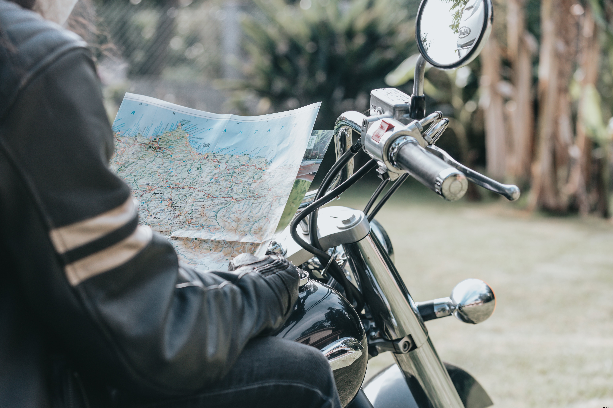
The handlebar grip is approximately 4.0 cm in width.
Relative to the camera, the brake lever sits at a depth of 99.5 cm.
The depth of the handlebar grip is 95.1 cm.
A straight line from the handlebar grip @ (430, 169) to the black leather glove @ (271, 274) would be 27.3 cm long.
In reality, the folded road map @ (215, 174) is 32.7 cm wide.
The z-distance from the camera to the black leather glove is 103.9 cm.
